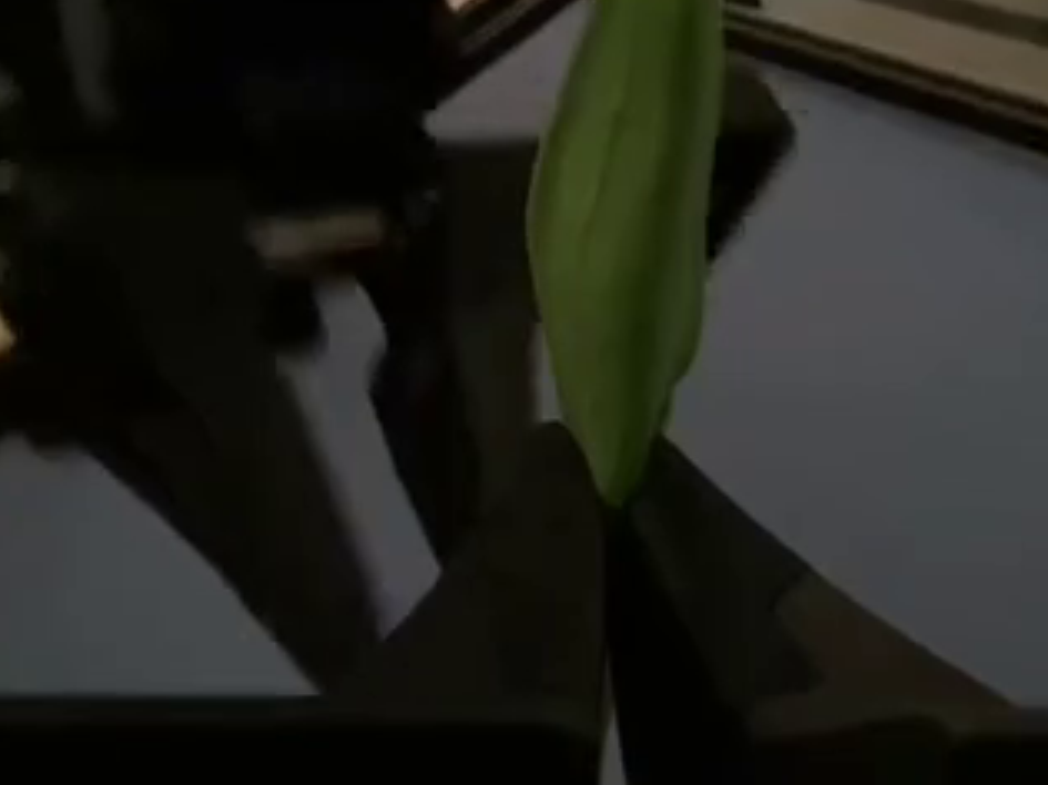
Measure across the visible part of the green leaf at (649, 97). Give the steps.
Physical size: about 1.4 cm
Edge pixels: (564, 90), (723, 104)
Apparent size = sqrt((723 - 564)^2 + (104 - 90)^2) = 160 px
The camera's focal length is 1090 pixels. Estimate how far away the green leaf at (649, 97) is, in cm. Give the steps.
Depth = focal length * physical size / apparent size = 1090 * 1.4 / 160 = 9.5 cm
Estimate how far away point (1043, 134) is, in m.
0.558
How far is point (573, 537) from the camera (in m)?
0.080
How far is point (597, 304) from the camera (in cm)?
9.6
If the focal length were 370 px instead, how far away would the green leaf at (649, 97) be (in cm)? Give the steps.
Depth = focal length * physical size / apparent size = 370 * 1.4 / 160 = 3.2 cm
